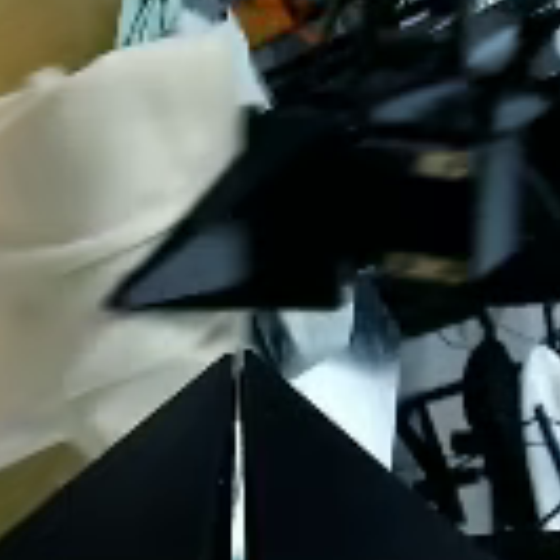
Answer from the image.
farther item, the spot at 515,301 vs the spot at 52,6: spot at 515,301
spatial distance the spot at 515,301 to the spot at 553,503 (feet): 1.0
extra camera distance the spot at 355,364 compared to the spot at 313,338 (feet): 0.6
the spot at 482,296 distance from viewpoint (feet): 5.4
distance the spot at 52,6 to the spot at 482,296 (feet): 3.5
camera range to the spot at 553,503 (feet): 5.3
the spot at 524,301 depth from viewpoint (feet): 5.3
